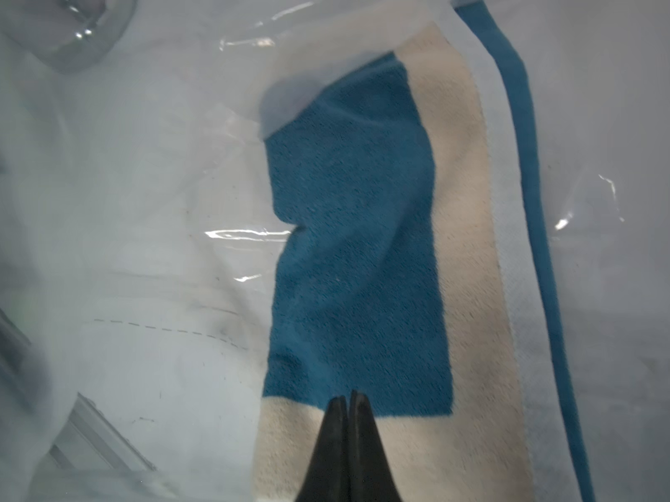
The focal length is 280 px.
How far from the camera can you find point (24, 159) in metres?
0.34

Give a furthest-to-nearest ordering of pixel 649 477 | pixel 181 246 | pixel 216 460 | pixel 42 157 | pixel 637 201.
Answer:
pixel 42 157, pixel 181 246, pixel 216 460, pixel 637 201, pixel 649 477

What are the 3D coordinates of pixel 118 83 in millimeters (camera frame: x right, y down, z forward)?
(-236, -171, 324)

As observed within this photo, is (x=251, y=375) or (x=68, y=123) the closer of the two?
(x=251, y=375)

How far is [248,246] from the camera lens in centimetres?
23.1

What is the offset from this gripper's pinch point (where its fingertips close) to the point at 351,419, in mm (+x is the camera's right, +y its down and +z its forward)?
(-2, -6, -15)

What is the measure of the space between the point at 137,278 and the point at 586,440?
13.51 inches

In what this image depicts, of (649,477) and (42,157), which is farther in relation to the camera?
(42,157)

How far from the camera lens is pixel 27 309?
0.946ft

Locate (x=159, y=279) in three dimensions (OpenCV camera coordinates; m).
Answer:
(-0.150, 0.023, 0.253)

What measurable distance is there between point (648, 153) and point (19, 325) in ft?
1.74

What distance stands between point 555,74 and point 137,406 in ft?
1.29

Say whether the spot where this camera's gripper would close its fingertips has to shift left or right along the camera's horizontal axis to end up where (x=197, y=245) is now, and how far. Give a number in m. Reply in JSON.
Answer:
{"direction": "left", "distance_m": 0.122}

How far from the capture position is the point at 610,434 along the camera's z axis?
0.487 feet

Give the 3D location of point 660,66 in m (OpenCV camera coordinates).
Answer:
(0.222, -0.117, 0.177)

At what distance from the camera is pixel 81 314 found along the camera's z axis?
10.58 inches

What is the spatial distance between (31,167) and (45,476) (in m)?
0.29

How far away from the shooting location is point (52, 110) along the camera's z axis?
0.35m

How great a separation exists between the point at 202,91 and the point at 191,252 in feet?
0.50

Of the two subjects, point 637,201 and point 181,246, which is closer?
point 637,201

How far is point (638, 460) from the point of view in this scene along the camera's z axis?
14.3 cm

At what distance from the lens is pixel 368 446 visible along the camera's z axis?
0.07m

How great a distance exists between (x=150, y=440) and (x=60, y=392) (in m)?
0.10

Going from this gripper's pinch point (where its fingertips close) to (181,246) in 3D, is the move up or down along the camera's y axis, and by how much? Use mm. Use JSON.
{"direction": "up", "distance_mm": 54}

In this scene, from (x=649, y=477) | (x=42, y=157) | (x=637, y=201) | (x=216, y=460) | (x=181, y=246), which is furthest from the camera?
(x=42, y=157)

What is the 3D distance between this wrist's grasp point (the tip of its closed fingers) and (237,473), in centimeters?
16.1

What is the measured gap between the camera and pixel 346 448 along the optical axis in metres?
0.07
